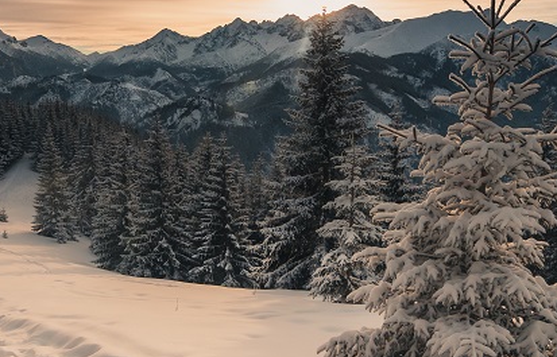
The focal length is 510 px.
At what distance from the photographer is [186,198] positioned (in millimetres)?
37902

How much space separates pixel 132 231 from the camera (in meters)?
37.5

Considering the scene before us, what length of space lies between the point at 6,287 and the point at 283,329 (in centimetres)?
1035

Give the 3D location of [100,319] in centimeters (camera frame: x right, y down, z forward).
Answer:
(-415, 323, 1153)

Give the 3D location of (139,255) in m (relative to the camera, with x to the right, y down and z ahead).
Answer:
(-10.53, 5.65, 37.33)

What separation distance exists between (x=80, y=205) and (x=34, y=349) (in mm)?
53907

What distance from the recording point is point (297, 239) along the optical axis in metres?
19.9

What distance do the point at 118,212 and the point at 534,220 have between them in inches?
1582

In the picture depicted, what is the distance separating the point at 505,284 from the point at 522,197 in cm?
117

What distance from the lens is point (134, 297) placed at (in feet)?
54.2

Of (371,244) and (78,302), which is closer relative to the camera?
(78,302)

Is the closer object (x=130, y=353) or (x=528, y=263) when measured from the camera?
(x=528, y=263)

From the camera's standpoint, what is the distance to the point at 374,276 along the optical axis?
1550 centimetres

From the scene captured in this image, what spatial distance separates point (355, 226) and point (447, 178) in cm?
1042

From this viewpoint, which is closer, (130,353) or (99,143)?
(130,353)

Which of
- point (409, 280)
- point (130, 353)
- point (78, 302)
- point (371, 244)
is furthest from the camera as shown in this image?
point (371, 244)

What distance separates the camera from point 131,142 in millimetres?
59909

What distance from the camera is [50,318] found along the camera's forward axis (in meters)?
11.4

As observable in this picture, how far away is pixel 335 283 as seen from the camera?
16.1 metres

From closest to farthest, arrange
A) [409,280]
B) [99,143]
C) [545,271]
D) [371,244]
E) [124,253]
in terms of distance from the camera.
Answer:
[409,280]
[371,244]
[545,271]
[124,253]
[99,143]

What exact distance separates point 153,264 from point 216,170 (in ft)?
31.5

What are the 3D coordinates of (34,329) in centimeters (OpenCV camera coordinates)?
(-530, 324, 1064)

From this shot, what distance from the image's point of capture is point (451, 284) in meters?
5.89
